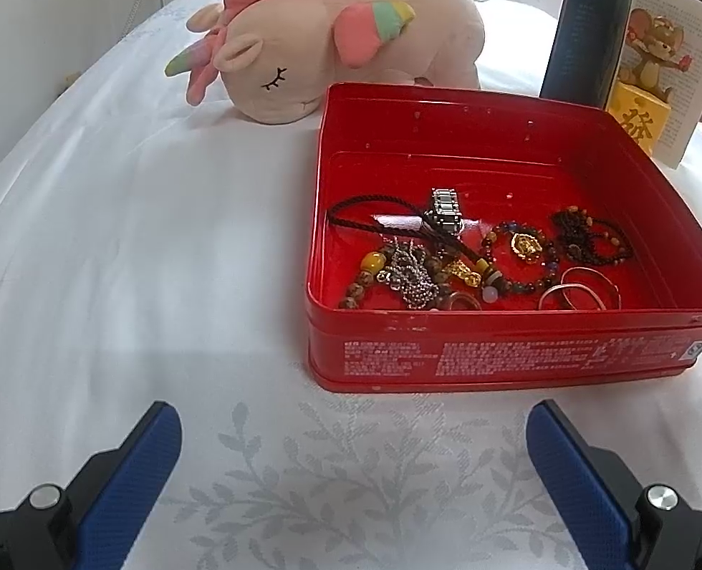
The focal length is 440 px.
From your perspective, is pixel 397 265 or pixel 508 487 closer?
pixel 508 487

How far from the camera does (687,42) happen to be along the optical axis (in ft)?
1.012

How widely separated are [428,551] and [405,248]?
18.4 cm

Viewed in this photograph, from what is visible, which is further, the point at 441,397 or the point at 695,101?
the point at 695,101

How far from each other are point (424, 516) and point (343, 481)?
0.042m

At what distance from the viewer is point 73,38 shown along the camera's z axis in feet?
3.778

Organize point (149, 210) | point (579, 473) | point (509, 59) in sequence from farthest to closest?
point (509, 59)
point (149, 210)
point (579, 473)

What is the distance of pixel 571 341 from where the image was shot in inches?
7.50

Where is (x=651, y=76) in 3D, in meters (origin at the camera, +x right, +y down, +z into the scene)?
(0.303, -0.213, 0.332)

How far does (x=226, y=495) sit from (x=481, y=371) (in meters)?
0.138

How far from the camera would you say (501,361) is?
0.202 m

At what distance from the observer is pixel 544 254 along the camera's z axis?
0.294 meters

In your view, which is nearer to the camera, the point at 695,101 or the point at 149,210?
the point at 149,210

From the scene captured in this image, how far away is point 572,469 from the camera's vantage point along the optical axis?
8.4cm

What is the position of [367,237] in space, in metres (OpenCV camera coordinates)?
(0.011, -0.032, 0.299)

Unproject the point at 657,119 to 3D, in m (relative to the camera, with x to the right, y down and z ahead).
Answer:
(0.312, -0.170, 0.345)

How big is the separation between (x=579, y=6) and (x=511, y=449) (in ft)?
1.177

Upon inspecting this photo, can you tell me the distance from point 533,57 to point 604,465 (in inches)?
27.70

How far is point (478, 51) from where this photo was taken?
400 millimetres

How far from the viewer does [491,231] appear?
310 millimetres

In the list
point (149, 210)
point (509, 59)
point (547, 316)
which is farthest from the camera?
point (509, 59)

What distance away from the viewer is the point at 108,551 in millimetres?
65

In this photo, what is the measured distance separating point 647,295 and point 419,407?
0.197 metres
